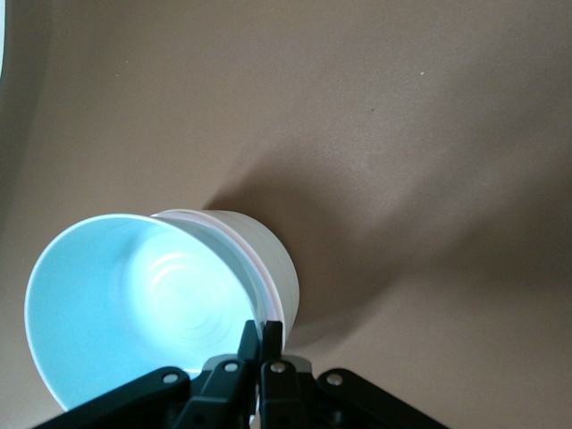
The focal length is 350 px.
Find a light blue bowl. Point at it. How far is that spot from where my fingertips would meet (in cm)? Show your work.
Where the fingertips would meet: pixel (265, 341), depth ≈ 16.4 cm
Light blue bowl: pixel (134, 295), depth ≈ 20.9 cm
Ahead = object depth - fingertip depth = 20.9 - 16.4 = 4.5 cm
Right of the fingertips ≈ -8.3 cm
Down from the fingertips ≈ -1.1 cm
Straight-line distance = sqrt(ahead^2 + right^2 + down^2) = sqrt(4.5^2 + (-8.3)^2 + (-1.1)^2) = 9.5 cm
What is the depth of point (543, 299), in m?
0.168
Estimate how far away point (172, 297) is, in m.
0.211
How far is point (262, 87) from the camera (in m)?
0.210
